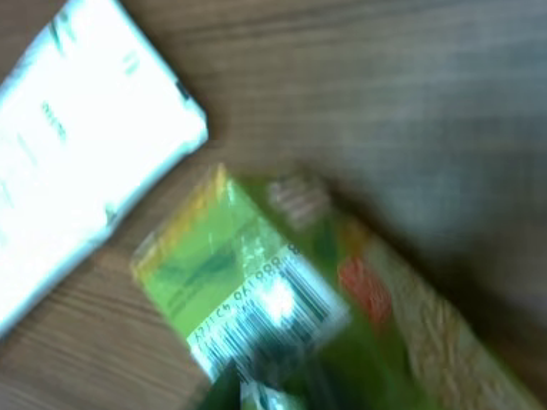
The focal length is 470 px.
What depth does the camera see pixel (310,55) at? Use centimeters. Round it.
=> Its depth is about 15 centimeters.
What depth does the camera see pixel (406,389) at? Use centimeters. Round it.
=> Its depth is about 10 centimeters.
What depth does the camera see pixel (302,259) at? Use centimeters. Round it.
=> Its depth is about 10 centimeters.
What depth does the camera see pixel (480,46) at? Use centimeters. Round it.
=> Its depth is about 13 centimeters.
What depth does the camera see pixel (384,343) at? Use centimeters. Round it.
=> Its depth is about 10 centimeters.
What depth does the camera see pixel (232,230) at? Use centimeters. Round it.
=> Its depth is about 10 centimeters.
